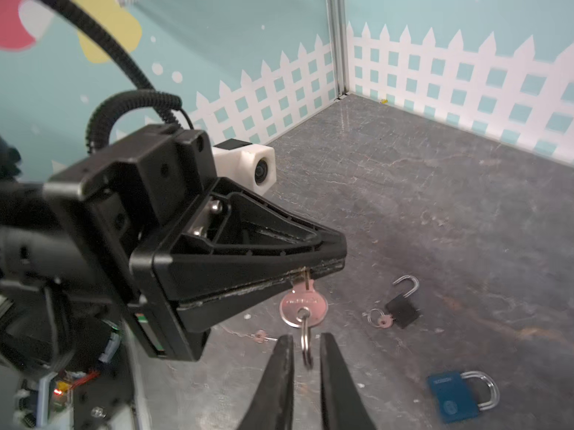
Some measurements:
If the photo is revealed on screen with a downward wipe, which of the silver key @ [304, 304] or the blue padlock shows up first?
the silver key
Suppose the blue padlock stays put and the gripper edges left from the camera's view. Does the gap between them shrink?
no
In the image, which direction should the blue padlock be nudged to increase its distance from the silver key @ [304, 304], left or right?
right
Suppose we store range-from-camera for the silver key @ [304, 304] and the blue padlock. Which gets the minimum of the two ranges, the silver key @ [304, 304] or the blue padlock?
the silver key
